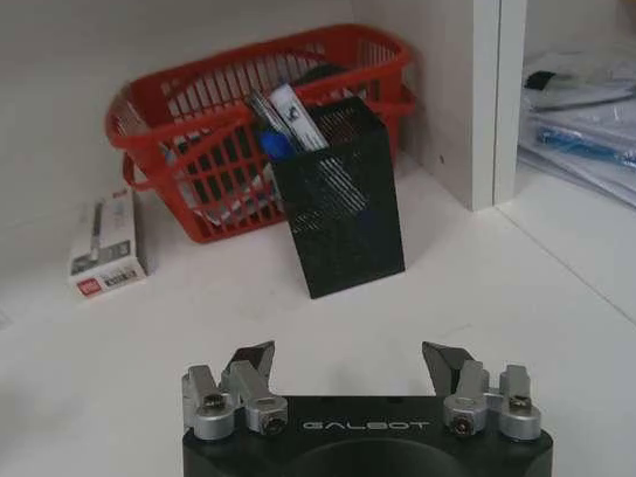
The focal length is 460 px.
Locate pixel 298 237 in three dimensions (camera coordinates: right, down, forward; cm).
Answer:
(-1.2, 0.0, 29.4)

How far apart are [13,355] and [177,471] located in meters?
0.186

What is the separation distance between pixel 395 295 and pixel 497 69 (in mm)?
168

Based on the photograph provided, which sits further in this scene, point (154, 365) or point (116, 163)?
point (116, 163)

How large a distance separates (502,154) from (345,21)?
252mm

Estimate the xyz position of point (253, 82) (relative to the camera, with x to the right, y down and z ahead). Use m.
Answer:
(-0.070, -0.168, 0.497)

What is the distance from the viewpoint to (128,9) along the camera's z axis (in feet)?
1.457

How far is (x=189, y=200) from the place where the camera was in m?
0.376

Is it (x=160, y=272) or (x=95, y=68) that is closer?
(x=160, y=272)

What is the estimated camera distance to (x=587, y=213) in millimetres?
342

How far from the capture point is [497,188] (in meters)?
0.364

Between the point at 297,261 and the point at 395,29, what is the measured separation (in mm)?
222

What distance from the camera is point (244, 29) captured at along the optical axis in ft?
1.574

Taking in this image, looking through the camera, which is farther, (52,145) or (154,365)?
(52,145)

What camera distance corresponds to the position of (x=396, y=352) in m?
0.274

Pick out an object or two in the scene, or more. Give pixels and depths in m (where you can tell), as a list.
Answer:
- blue-capped pen (272, 145): 0.256 m
- small white box (105, 242): 0.404 m
- red basket (216, 136): 0.334 m
- black mesh pen holder (345, 195)

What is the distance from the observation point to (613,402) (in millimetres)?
222

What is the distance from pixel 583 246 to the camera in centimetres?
31.4
